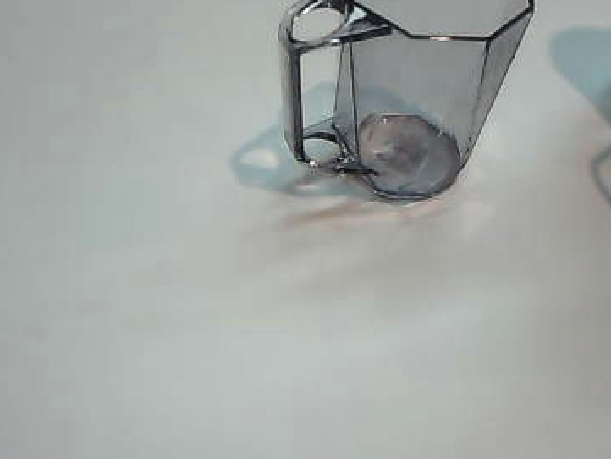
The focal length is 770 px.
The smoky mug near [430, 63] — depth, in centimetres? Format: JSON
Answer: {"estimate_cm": 30.7}
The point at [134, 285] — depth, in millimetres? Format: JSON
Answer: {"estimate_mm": 339}
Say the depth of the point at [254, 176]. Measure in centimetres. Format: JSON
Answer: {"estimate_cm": 38.3}
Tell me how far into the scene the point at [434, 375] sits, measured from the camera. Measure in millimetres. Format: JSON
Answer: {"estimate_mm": 319}
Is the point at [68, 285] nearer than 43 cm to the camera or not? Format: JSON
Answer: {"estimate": true}
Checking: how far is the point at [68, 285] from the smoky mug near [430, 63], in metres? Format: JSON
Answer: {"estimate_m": 0.180}
